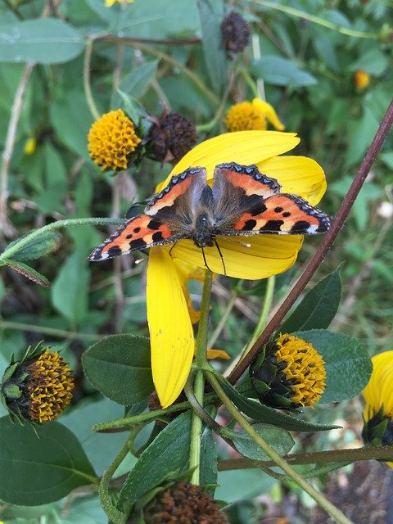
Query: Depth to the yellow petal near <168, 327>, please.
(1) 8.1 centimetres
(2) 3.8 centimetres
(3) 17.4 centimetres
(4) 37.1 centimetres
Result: 3
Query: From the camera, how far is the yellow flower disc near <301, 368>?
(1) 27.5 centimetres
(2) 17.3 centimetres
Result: 2
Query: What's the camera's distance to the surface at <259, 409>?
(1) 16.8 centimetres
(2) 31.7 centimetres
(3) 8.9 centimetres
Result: 1
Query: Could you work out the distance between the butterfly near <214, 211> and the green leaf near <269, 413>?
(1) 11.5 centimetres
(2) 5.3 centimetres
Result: 2
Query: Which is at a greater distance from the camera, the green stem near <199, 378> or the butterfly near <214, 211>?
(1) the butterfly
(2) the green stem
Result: 1
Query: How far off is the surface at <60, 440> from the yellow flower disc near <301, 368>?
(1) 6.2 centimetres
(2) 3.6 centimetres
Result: 1
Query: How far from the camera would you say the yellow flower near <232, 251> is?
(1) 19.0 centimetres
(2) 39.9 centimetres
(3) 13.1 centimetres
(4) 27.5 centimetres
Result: 1
